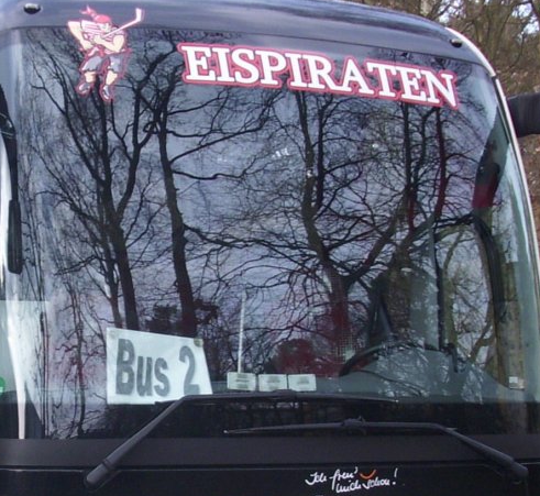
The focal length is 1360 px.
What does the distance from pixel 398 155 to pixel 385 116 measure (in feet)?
0.66

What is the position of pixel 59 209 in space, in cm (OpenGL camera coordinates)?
(-90, 16, -581)

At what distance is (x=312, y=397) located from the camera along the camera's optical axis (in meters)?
5.87

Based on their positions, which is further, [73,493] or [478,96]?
[478,96]

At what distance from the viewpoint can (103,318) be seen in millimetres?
5686

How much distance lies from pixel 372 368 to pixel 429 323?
1.22 feet

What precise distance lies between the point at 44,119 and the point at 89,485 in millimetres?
1594

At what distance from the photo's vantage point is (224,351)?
5.80m

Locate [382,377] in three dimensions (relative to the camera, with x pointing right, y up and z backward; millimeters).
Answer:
(498, -576, -6018)

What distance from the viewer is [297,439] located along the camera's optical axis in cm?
584

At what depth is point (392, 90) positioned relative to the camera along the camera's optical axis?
6.54 metres

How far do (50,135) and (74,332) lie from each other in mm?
881

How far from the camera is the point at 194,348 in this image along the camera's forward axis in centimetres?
576

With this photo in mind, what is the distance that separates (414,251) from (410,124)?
0.64 meters

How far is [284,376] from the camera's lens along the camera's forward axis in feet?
19.2

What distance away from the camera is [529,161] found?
11592 mm

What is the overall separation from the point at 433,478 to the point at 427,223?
119 cm

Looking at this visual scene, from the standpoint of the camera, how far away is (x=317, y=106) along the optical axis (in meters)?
6.34

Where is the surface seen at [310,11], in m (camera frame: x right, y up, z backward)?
(0.20, 1.14, -6.71)
